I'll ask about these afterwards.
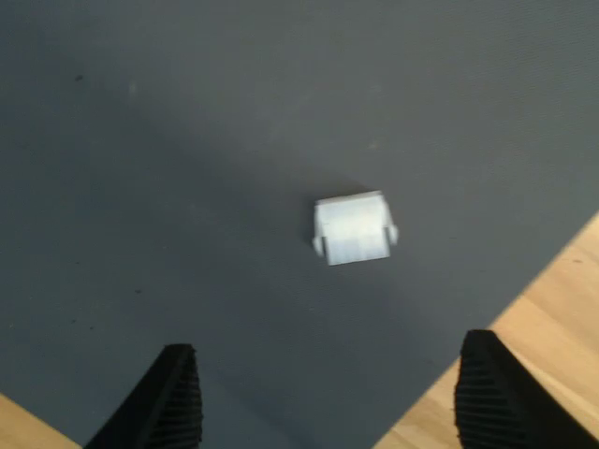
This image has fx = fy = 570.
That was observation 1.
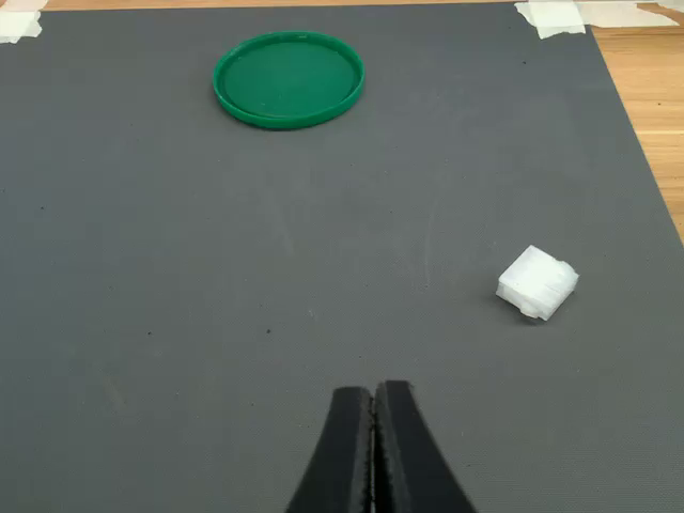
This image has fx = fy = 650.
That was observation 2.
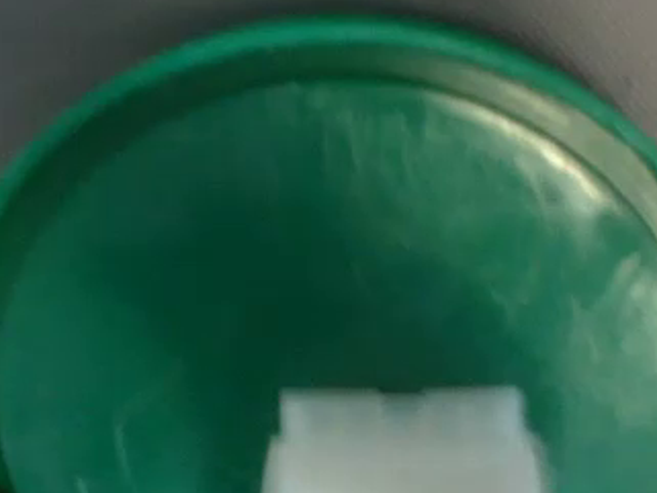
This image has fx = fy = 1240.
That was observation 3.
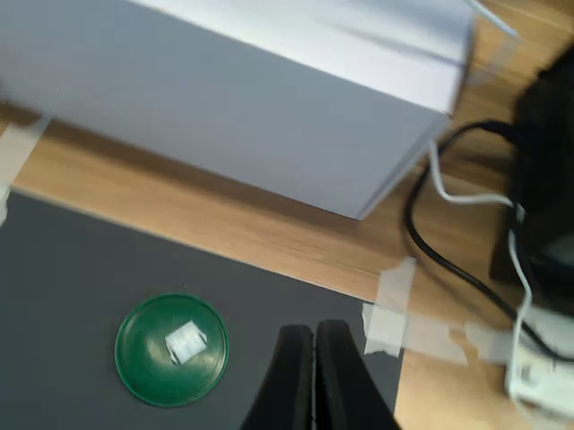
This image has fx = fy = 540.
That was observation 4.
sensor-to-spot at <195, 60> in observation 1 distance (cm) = 20.1
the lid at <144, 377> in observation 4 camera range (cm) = 43.1
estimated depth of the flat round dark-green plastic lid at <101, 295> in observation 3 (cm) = 12.6
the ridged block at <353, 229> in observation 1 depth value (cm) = 20.5
